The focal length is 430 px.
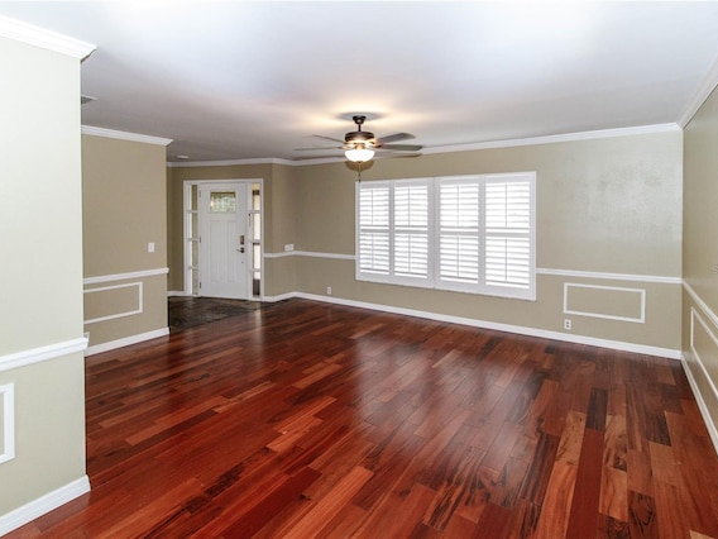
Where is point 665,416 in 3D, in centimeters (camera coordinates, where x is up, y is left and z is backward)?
(-112, -233, -329)

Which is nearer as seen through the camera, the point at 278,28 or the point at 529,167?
the point at 278,28

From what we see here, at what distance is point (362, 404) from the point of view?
3454mm

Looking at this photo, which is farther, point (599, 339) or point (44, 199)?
point (599, 339)

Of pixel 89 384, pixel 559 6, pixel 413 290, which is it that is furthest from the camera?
pixel 413 290

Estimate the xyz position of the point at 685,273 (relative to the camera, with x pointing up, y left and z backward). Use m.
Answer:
(-0.04, -3.18, -4.21)

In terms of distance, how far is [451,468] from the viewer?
2587 millimetres

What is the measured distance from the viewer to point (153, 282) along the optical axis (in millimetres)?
5248

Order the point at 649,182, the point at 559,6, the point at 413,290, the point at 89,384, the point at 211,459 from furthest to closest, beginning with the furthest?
the point at 413,290 > the point at 649,182 > the point at 89,384 > the point at 211,459 > the point at 559,6

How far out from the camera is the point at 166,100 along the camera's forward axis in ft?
11.5

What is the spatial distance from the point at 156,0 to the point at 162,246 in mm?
3887

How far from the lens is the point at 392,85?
123 inches

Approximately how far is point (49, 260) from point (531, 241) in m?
4.84

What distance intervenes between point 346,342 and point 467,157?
115 inches

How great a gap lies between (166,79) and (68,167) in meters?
1.13

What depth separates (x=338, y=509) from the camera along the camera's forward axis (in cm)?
222

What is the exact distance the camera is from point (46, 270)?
84.6 inches

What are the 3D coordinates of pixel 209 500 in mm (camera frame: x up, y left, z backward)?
(-1235, 803, -2279)

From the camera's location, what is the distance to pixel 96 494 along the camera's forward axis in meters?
2.32

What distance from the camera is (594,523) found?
2137 millimetres

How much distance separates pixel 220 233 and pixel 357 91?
16.3 ft

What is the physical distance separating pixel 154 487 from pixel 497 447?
2107 mm

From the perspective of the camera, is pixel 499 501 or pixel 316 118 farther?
pixel 316 118
